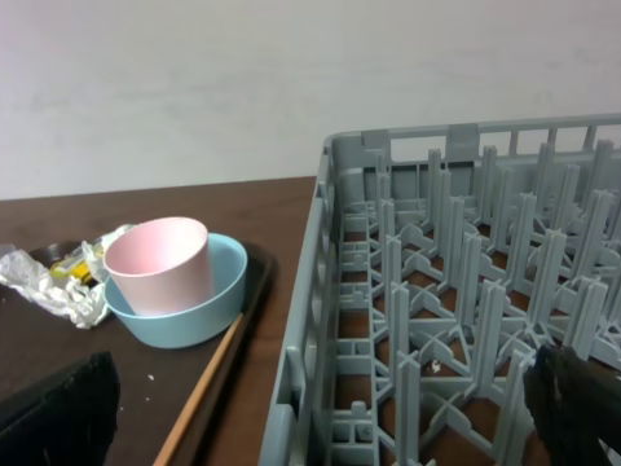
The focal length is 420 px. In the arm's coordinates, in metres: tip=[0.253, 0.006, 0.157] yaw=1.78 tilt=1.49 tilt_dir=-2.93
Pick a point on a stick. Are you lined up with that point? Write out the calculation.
Stick: at (180, 427)
Where the gripper would land if it went straight down: below the image
Gap right in the image: about -0.107 m
Gap up in the image: about 0.108 m
Image right, in the arm's axes = (cos(yaw), sin(yaw)) = (cos(1.78), sin(1.78)) = (-0.208, 0.978)
Image up, in the arm's axes = (-sin(yaw), cos(yaw)) = (-0.978, -0.208)
Move = gap right * image right + gap up * image up = -0.107 * (-0.208, 0.978) + 0.108 * (-0.978, -0.208) = (-0.083, -0.127) m
Target = tip + move = (0.253, 0.006) + (-0.083, -0.127) = (0.170, -0.121) m
Length of the move = sqrt((-0.083)^2 + (-0.127)^2) = 0.152 m
Lined up (within 0.02 m)? 0.152 >= 0.02, so no
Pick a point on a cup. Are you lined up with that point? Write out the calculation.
Cup: at (148, 260)
Where the gripper would land if it went straight down: below the image
Gap right in the image: about -0.147 m
Gap up in the image: about 0.215 m
Image right, in the arm's axes = (cos(yaw), sin(yaw)) = (cos(1.78), sin(1.78)) = (-0.208, 0.978)
Image up, in the arm's axes = (-sin(yaw), cos(yaw)) = (-0.978, -0.208)
Move = gap right * image right + gap up * image up = -0.147 * (-0.208, 0.978) + 0.215 * (-0.978, -0.208) = (-0.180, -0.188) m
Target = tip + move = (0.253, 0.006) + (-0.180, -0.188) = (0.073, -0.182) m
Length of the move = sqrt((-0.180)^2 + (-0.188)^2) = 0.260 m
Lined up (within 0.02 m)? 0.260 >= 0.02, so no
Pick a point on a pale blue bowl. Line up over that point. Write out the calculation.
Pale blue bowl: at (183, 329)
Where the gripper would land if it went straight down: below the image
Gap right in the image: about -0.116 m
Gap up in the image: about 0.171 m
Image right, in the arm's axes = (cos(yaw), sin(yaw)) = (cos(1.78), sin(1.78)) = (-0.208, 0.978)
Image up, in the arm's axes = (-sin(yaw), cos(yaw)) = (-0.978, -0.208)
Move = gap right * image right + gap up * image up = -0.116 * (-0.208, 0.978) + 0.171 * (-0.978, -0.208) = (-0.143, -0.149) m
Target = tip + move = (0.253, 0.006) + (-0.143, -0.149) = (0.110, -0.143) m
Length of the move = sqrt((-0.143)^2 + (-0.149)^2) = 0.207 m
Lined up before the move (within 0.02 m)? 0.207 >= 0.02, so no
